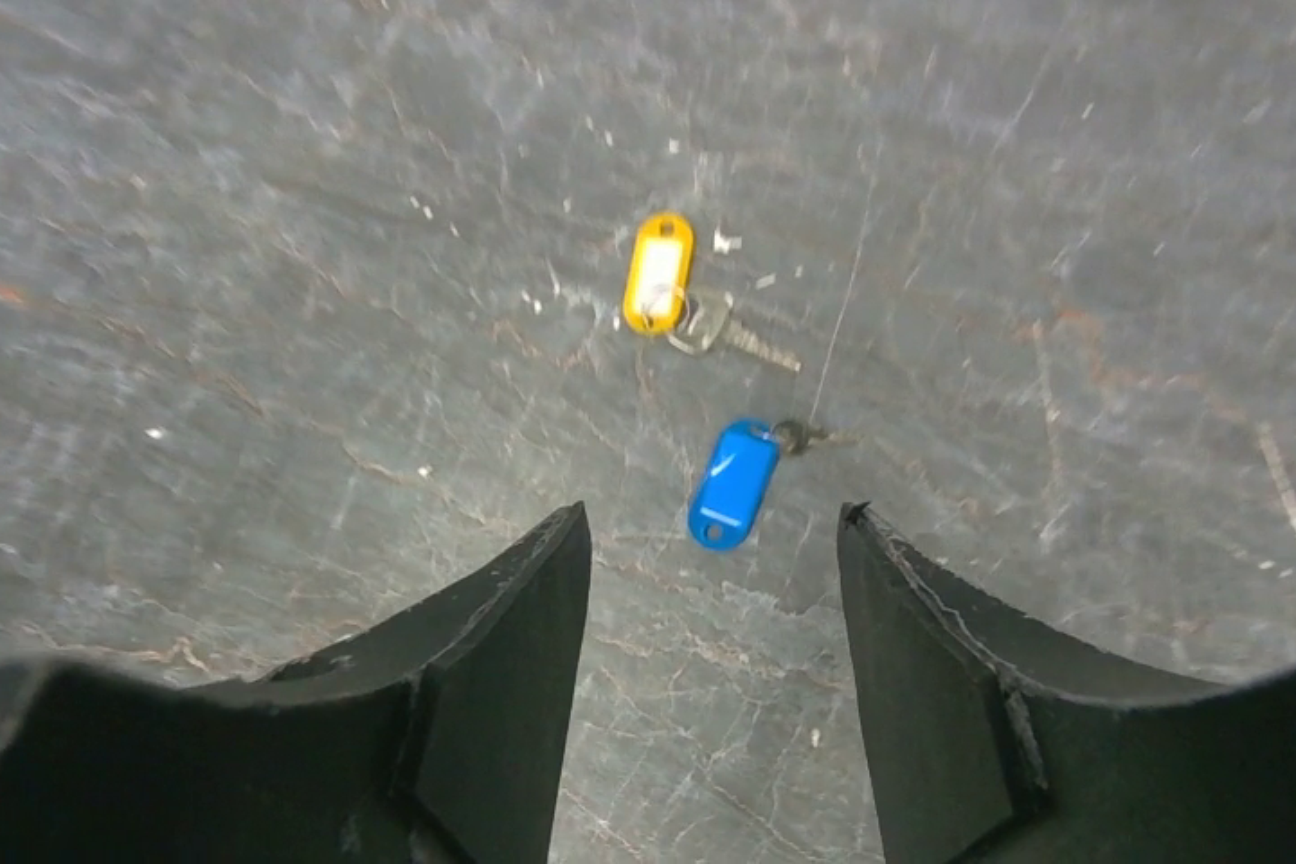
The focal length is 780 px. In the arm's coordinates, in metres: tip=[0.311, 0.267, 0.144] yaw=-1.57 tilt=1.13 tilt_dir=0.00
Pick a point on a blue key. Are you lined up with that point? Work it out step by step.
Blue key: at (733, 486)
Where the gripper would land, going straight down: (722, 569)
Error right in the picture ≈ 0.004 m
Error up in the picture ≈ 0.029 m
Picture right, in the arm's axes = (cos(yaw), sin(yaw)) = (cos(-1.57), sin(-1.57)) = (0.001, -1.000)
Picture up, in the arm's axes = (-sin(yaw), cos(yaw)) = (1.000, 0.001)
Move = error right × picture right + error up × picture up = 0.004 × (0.001, -1.000) + 0.029 × (1.000, 0.001) = (0.029, -0.004) m
Target = tip + move = (0.311, 0.267) + (0.029, -0.004) = (0.340, 0.263) m
Length of the move = √(0.029² + (-0.004)²) = 0.029 m
Lined up (within 0.02 m)? 0.029 ≥ 0.02, so no
